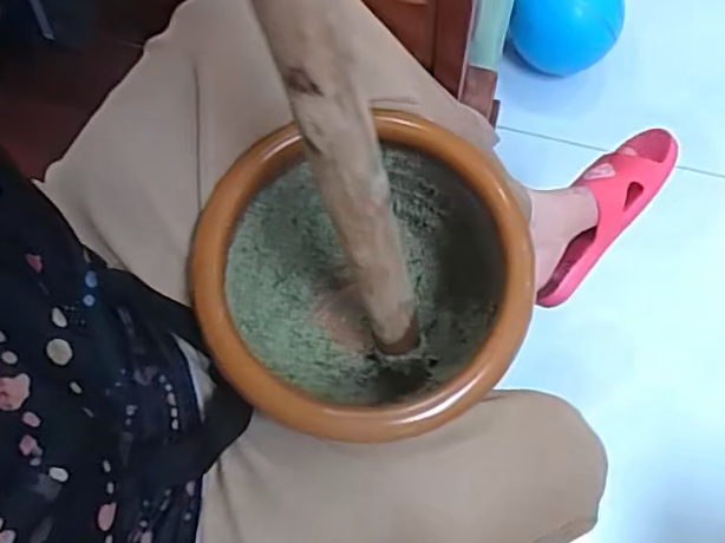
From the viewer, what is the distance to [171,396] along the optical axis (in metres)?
0.447

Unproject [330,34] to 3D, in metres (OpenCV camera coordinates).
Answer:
(-0.014, -0.101, 0.283)

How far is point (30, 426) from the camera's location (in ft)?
0.868

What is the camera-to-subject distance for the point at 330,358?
60.1 centimetres

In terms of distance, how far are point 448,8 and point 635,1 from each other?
3.708ft

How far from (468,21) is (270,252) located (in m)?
0.266

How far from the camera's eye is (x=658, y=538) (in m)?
0.965

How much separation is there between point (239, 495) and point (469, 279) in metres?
0.282

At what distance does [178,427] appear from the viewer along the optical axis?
0.441m

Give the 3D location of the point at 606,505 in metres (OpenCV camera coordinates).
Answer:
(0.364, 0.350, 0.986)

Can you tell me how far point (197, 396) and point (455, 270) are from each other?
265 mm

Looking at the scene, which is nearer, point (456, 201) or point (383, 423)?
point (383, 423)

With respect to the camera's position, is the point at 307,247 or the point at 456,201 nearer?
the point at 456,201

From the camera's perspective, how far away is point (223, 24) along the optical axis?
48.8 centimetres

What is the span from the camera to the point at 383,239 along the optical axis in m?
0.414

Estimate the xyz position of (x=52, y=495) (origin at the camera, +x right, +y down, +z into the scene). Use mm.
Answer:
(-118, 85, 251)

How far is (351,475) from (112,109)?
0.332m

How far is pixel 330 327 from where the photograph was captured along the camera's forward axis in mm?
617

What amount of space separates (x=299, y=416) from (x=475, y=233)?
0.230m

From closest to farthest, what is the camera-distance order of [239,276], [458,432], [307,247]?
1. [458,432]
2. [239,276]
3. [307,247]

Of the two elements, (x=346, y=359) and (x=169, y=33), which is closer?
(x=169, y=33)

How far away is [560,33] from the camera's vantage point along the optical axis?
1.077m

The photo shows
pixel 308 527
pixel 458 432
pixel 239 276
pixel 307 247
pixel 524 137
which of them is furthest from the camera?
pixel 524 137
